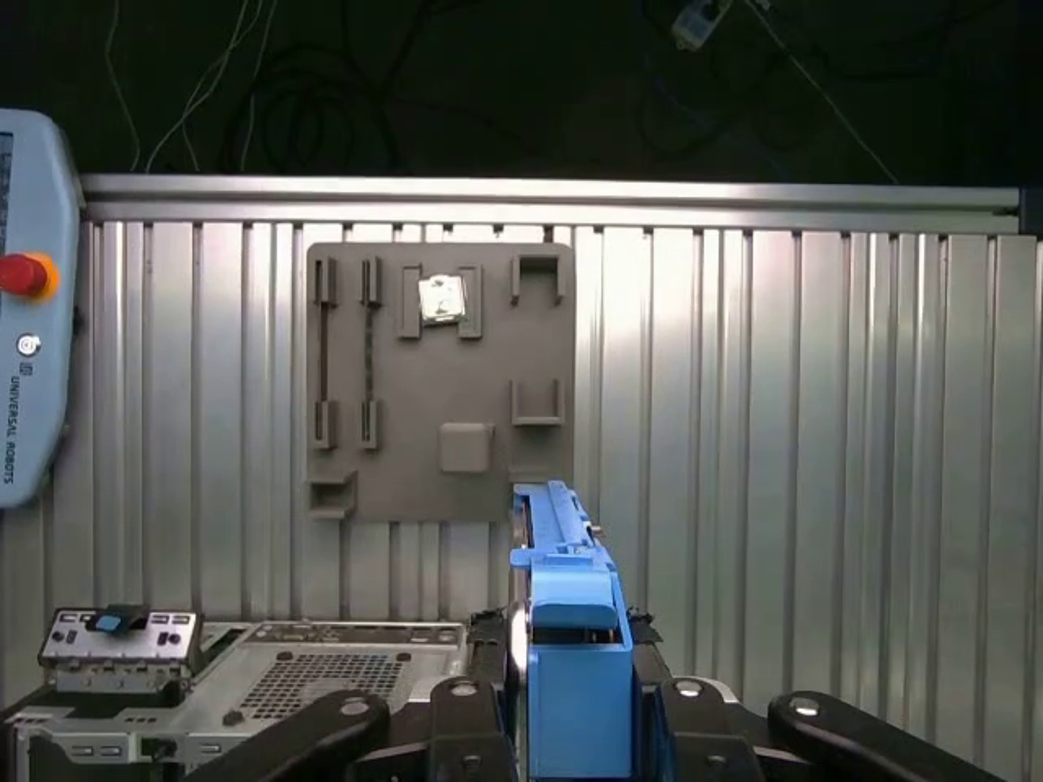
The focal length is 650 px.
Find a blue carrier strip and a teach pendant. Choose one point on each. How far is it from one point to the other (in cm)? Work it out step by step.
Blue carrier strip: pixel (572, 618), depth ≈ 13.1 cm
Teach pendant: pixel (26, 311), depth ≈ 47.1 cm
Gap across the image ≈ 39.1 cm
Depth gap = 47.1 − 13.1 = 34.0 cm
Total distance = √(gap across the image² + depth gap²) = √(39.1² + 34.0²) = 51.8 cm
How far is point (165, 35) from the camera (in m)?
1.316
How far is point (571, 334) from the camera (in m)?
0.507
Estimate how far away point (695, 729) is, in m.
0.100
